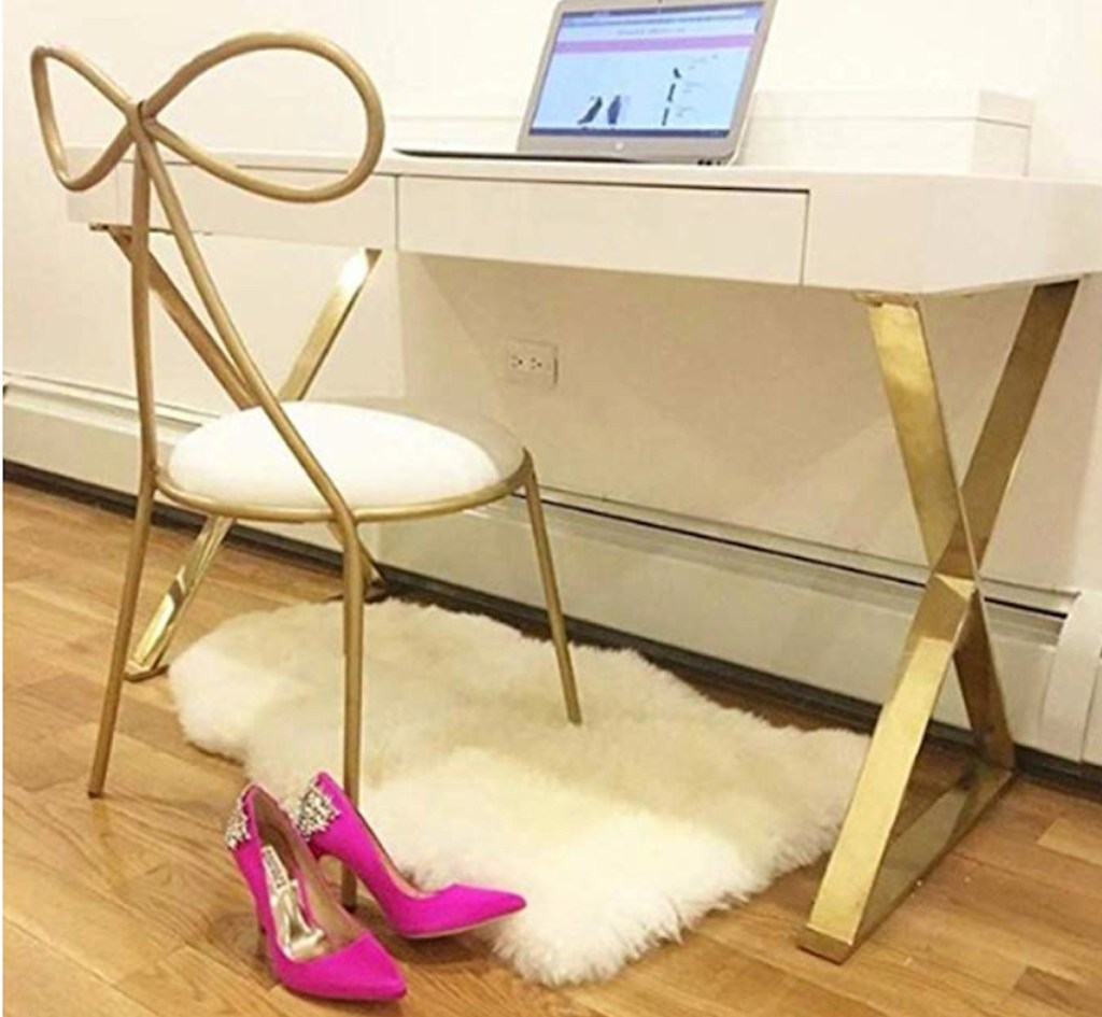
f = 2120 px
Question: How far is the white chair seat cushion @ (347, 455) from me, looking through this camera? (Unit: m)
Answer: 2.357 m

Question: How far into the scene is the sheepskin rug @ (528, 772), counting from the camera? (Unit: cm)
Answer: 255.4 cm

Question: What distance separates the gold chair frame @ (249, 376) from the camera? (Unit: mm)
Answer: 2255 mm

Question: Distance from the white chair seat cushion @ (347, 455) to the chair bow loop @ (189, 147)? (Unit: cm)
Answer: 37.7 cm

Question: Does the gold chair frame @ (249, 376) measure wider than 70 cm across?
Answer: Nope

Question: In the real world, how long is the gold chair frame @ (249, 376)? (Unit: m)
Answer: 0.930 m

